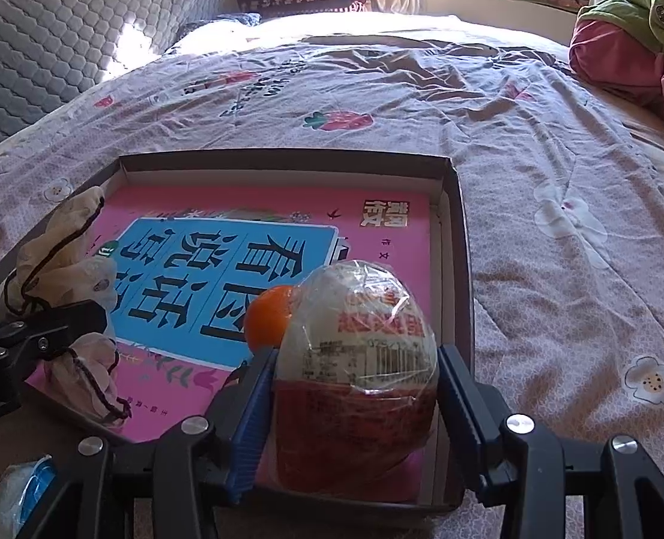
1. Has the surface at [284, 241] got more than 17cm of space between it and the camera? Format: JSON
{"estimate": true}
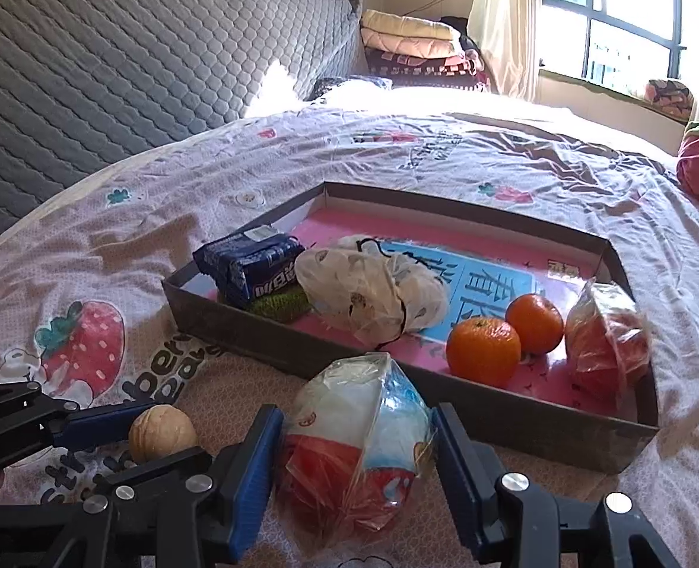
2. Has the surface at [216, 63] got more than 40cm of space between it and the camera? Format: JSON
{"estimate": true}
